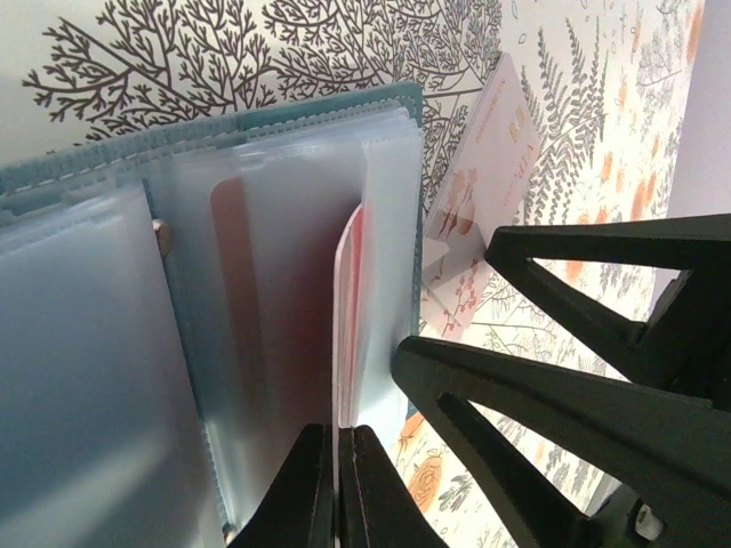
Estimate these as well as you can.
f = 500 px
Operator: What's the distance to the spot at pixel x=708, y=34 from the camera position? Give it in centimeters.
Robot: 50.1 cm
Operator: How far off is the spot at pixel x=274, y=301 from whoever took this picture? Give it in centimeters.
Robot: 10.3 cm
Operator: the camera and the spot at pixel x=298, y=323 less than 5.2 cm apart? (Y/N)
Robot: N
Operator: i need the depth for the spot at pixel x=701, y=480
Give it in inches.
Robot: 3.3 in
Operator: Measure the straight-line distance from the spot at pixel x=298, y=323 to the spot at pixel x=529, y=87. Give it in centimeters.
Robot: 14.4 cm
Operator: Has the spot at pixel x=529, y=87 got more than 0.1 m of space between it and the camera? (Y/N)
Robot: Y
